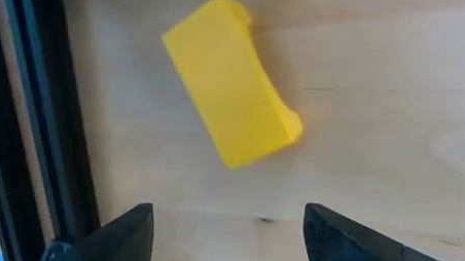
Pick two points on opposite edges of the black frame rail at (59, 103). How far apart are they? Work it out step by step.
Actual span ≈ 2.9 cm
Opposite edges: (27, 110), (79, 99)
Apparent span = √((79 − 27)² + (110 − 99)²) = 53 px
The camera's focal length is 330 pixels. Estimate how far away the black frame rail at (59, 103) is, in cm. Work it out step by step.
Distance from the camera = focal length × actual span ÷ apparent span = 330 × 2.9 ÷ 53 = 18.1 cm
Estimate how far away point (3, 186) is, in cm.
21.2
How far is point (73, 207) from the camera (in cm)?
20.3
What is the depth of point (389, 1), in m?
0.125
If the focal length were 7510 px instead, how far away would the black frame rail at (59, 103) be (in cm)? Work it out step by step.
Distance from the camera = focal length × actual span ÷ apparent span = 7510 × 2.9 ÷ 53 = 410.9 cm
